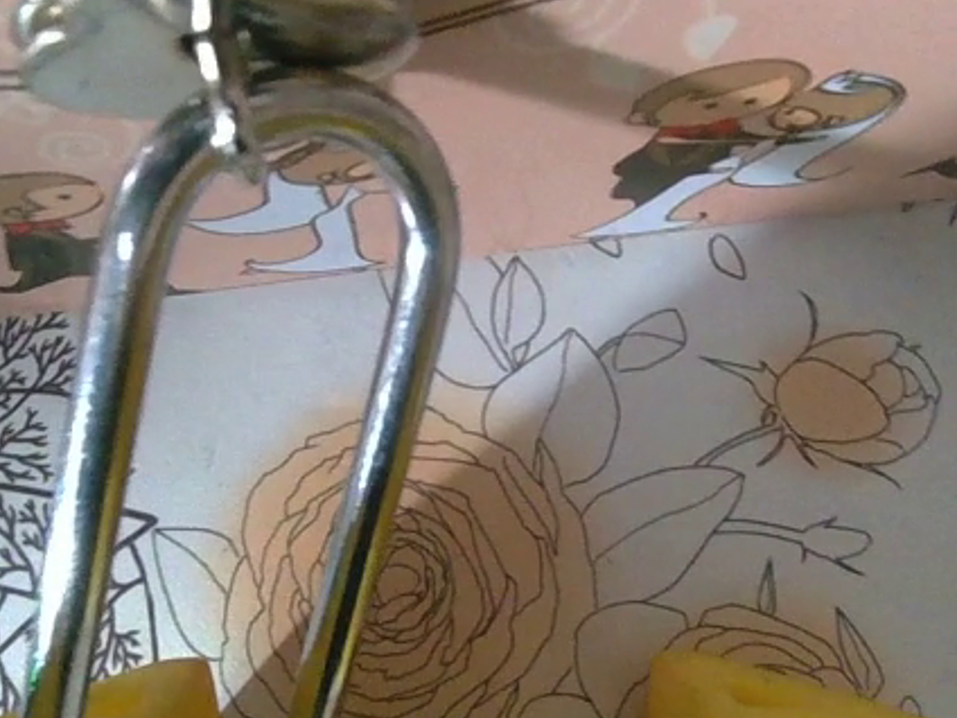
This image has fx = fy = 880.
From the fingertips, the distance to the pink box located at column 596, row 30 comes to 68 mm.
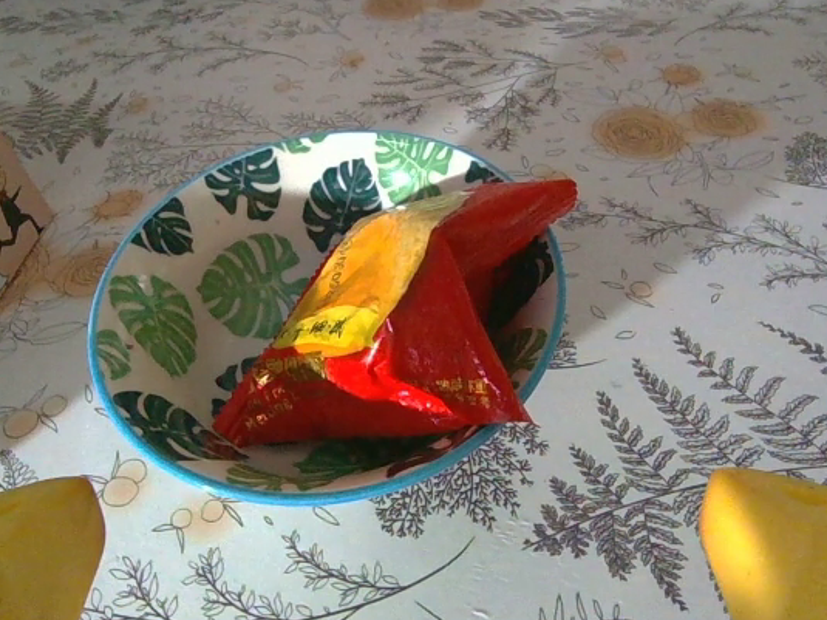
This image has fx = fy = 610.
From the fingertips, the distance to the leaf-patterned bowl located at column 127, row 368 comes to 88 mm.
